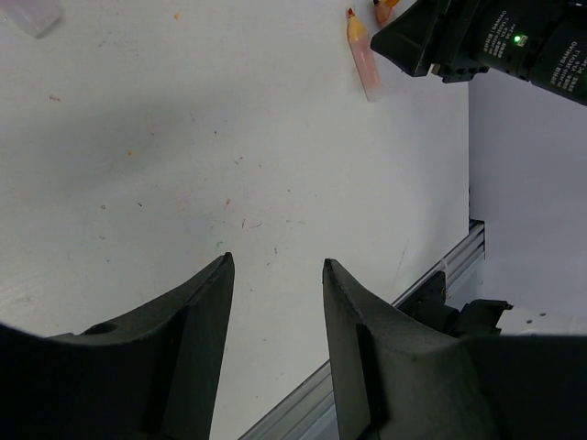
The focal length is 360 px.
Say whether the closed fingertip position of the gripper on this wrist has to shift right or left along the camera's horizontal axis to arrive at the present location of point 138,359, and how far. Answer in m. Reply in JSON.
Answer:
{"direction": "left", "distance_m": 0.020}

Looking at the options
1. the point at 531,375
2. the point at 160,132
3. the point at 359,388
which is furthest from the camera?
the point at 160,132

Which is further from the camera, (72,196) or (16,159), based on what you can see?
(72,196)

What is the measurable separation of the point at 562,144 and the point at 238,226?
581 mm

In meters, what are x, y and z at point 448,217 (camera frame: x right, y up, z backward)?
(0.277, 0.008, -0.635)

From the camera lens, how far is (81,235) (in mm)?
247

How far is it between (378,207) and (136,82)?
1.088 ft

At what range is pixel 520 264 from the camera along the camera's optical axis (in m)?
0.725

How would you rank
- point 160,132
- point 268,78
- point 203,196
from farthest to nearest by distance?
point 268,78 > point 203,196 > point 160,132

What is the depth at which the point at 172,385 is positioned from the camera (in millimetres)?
77

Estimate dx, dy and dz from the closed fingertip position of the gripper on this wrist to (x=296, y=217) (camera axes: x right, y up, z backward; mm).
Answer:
(11, 23, -234)

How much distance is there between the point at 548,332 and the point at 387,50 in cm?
36.5

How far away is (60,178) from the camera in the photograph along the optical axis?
233 millimetres

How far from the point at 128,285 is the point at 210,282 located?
0.195 metres

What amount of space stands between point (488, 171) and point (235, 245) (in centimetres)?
58.1

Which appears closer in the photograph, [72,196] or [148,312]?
[148,312]

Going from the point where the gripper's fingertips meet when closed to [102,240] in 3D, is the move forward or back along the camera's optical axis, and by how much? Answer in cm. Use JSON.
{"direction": "forward", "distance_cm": 10.7}

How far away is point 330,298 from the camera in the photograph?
0.395ft

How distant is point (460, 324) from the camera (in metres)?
0.501

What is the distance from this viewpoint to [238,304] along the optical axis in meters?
0.349

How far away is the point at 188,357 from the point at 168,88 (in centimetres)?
23.6

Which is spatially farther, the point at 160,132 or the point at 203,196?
the point at 203,196

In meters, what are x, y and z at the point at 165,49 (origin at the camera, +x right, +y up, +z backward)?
(-0.094, 0.129, -0.264)

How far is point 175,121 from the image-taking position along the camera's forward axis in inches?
10.97

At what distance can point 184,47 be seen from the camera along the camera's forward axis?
274 millimetres

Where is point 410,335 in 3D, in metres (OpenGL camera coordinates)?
(0.024, -0.023, -0.074)

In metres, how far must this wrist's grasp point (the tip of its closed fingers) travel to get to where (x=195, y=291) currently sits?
0.052
